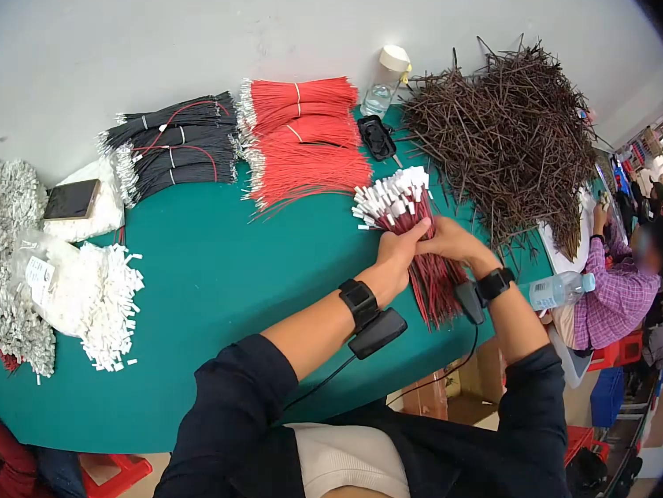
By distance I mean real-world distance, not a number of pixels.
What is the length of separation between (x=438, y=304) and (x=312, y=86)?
1.512 ft

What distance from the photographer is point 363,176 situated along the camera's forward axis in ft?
1.673

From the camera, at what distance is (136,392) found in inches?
12.51

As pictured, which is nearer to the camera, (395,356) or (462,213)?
(395,356)

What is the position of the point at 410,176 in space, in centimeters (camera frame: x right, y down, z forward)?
(12.7, -11.5, 41.0)

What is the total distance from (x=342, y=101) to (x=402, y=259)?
0.338 m

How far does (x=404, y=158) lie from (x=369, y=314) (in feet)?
1.304

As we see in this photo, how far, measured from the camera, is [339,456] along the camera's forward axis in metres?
0.203

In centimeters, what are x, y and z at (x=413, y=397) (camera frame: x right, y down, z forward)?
(37.3, 64.4, 102.6)

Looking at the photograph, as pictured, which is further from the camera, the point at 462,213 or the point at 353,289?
the point at 462,213

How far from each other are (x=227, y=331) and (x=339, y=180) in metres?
0.328

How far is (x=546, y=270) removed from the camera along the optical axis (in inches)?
22.45

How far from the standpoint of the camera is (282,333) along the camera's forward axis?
0.319 meters

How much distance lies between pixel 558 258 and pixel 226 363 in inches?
34.86

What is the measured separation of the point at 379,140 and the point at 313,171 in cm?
17.5

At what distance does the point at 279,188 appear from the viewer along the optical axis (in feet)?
1.527

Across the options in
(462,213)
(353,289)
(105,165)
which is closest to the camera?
(353,289)

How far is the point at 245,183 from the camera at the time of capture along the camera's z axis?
1.512ft

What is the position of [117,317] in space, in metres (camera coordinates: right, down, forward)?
(-0.356, 0.114, 0.340)

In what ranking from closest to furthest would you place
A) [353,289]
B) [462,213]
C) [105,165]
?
[353,289] < [105,165] < [462,213]

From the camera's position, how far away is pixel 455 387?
1.190 m

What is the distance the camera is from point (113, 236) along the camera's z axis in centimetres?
38.7

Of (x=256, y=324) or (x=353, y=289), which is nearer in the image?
(x=353, y=289)
